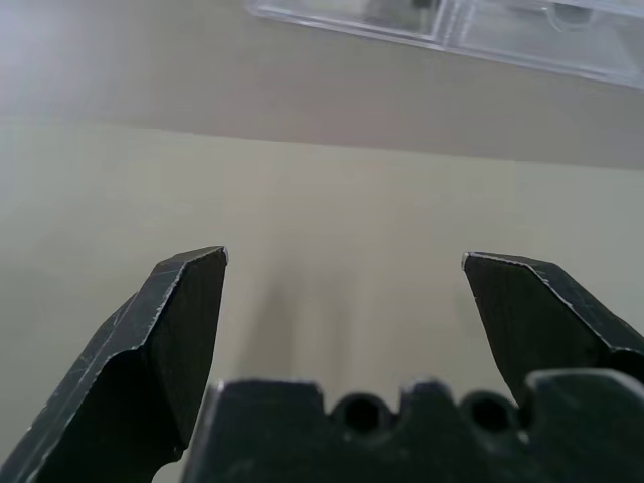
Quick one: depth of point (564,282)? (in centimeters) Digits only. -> 7.1
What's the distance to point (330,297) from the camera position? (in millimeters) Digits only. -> 131
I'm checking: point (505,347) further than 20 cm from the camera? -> nope
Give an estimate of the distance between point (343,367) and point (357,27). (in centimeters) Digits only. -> 19.0
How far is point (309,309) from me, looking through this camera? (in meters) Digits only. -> 0.127
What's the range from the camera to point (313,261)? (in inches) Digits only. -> 5.4
